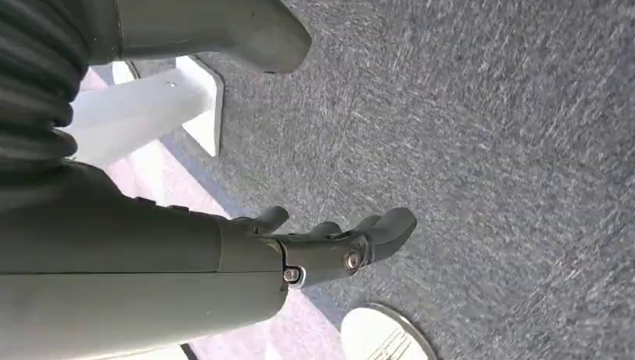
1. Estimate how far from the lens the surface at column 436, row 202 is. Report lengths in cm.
68.6 cm
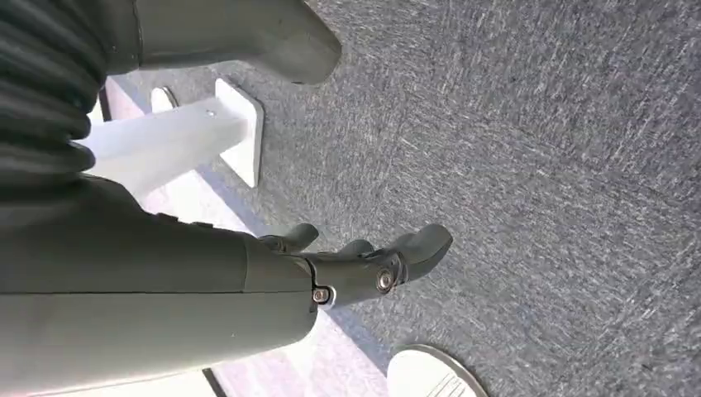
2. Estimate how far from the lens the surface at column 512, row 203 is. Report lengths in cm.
62.1 cm
